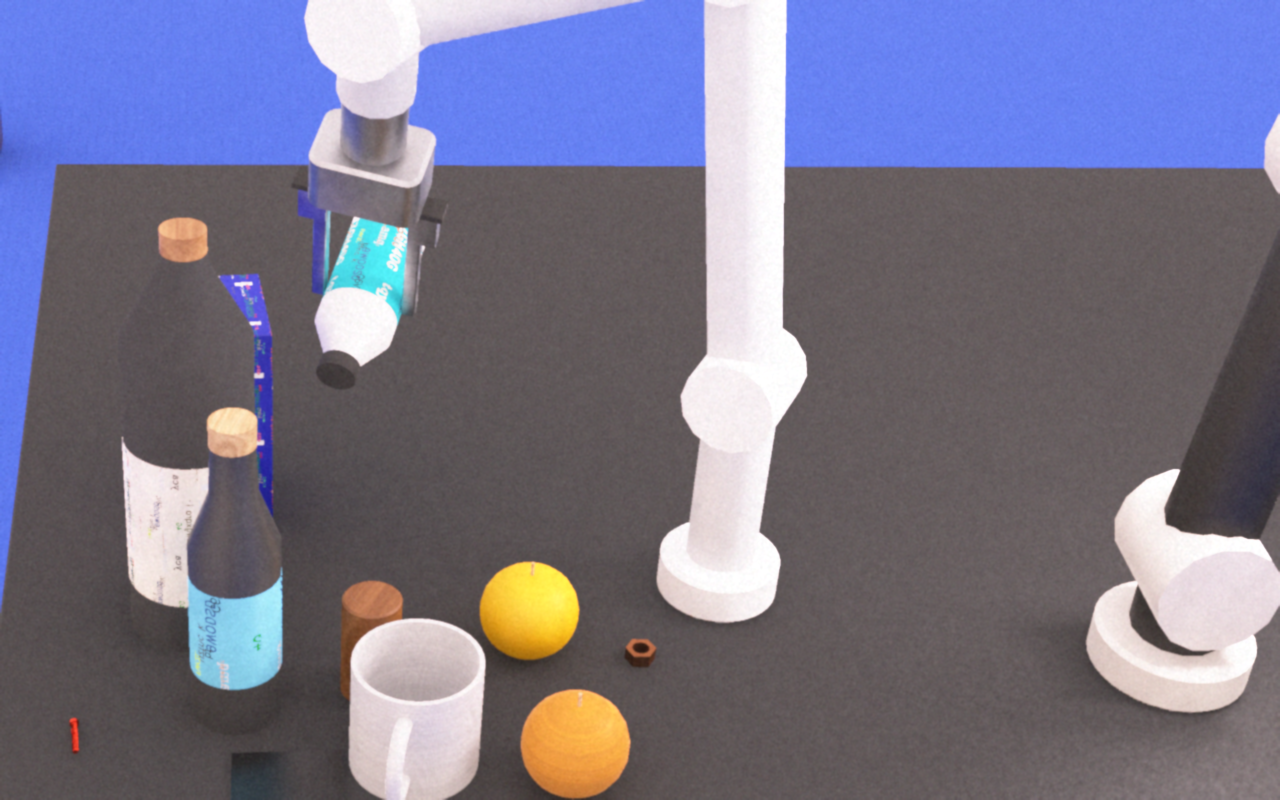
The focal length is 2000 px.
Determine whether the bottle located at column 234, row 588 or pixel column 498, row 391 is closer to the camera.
The bottle located at column 234, row 588
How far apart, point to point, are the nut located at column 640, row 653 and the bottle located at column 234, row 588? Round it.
0.3 m
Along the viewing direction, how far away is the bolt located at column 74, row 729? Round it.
1.3 m
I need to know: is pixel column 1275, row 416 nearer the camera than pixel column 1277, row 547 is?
Yes
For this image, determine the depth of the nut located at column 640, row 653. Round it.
1.4 m
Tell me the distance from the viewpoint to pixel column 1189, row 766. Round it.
1.4 m
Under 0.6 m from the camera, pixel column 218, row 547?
No
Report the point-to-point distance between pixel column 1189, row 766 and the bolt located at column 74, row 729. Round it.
0.8 m
